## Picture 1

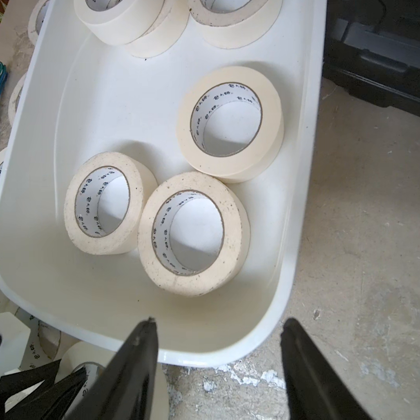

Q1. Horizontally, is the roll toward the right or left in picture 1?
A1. left

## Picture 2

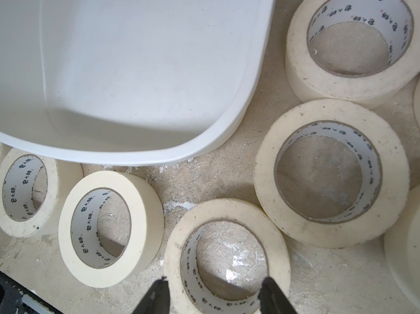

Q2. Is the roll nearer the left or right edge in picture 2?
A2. right

